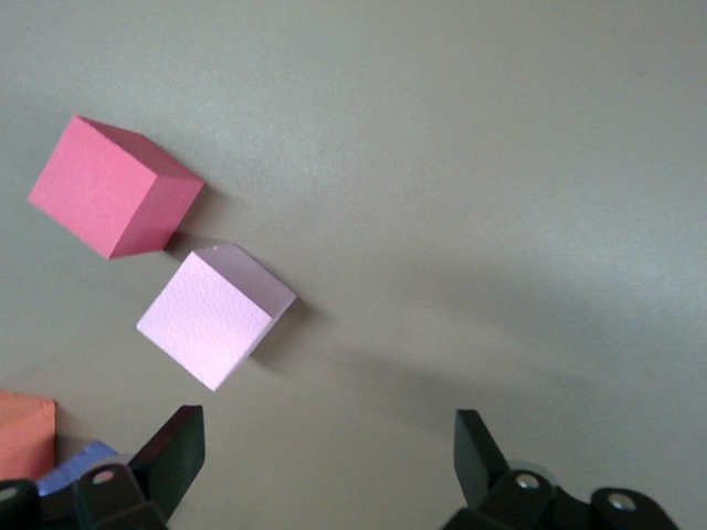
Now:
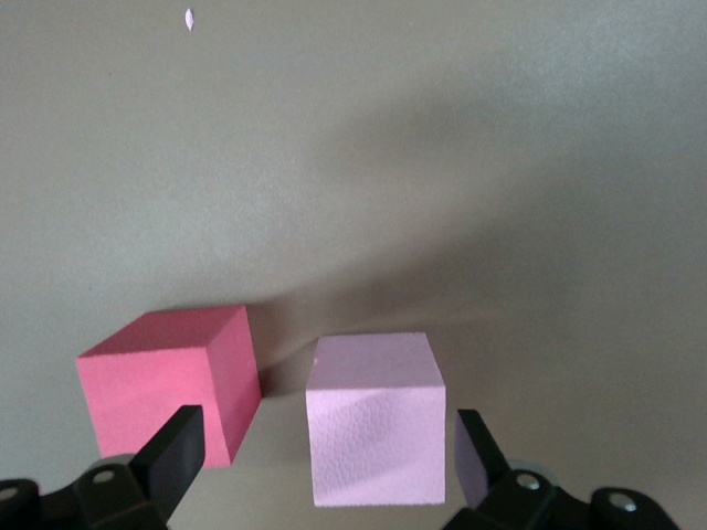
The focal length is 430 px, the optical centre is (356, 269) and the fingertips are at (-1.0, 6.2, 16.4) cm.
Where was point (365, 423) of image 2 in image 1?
[208, 300]
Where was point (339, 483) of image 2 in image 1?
[162, 325]
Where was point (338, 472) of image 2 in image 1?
[167, 317]
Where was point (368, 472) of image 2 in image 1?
[185, 332]
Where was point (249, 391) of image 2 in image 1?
[158, 235]
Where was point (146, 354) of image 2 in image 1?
[118, 149]
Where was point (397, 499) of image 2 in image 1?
[187, 365]
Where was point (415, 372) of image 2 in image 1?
[265, 300]
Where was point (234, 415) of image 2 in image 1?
[137, 235]
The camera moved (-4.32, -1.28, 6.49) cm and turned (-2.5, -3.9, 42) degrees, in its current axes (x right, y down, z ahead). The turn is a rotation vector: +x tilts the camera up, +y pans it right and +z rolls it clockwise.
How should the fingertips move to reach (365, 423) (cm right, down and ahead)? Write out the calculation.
In image 1: (208, 300)
Lens distortion: small
With the camera's turn undone = (208, 300) rotated by (2.5, 3.9, -42) degrees = (289, 361)
Disparity in x = 289 - 365 = -76 px
Pixels from centre = 289 - 356 = -67 px
Depth = (focal length * move right - pixels from centre * move ahead) / disparity = (430 * (-4.32) - (-67) * 6.49) / (-76) = (-1857.6 - (-434.83)) / (-76) = -1422.77 / (-76) = 18.7 cm
Right of the camera = (x - centre x) * depth / focal length = (365 - 356) * 18.7 / 430 = 0.4 cm
Down from the camera = (y - centre y) * depth / focal length = (423 - 269) * 18.7 / 430 = 6.7 cm
From the fingertips = (right, down, depth) - fingertips = (0.4, 6.7, 18.7) - (-1.0, 6.2, 16.4) = (1.4, 0.5, 2.3) cm
Between the fingers? no
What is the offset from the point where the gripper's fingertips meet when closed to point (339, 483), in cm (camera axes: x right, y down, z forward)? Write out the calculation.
In image 1: (162, 325)
Lens distortion: small
With the camera's turn undone = (162, 325) rotated by (2.5, 3.9, -42) degrees = (273, 408)
Disparity in y = 408 - 483 = -75 px
Pixels from centre = 408 - 269 = 139 px
Depth = (focal length * move down - pixels from centre * move ahead) / disparity = (430 * (-1.28) - 139 * 6.49) / (-75) = (-550.4 - 902.11) / (-75) = -1452.51 / (-75) = 19.4 cm
Right of the camera = (x - centre x) * depth / focal length = (339 - 356) * 19.4 / 430 = -0.8 cm
Down from the camera = (y - centre y) * depth / focal length = (483 - 269) * 19.4 / 430 = 9.7 cm
From the fingertips = (right, down, depth) - fingertips = (-0.8, 9.7, 19.4) - (-1.0, 6.2, 16.4) = (0.2, 3.5, 3.0) cm
Between the fingers? no
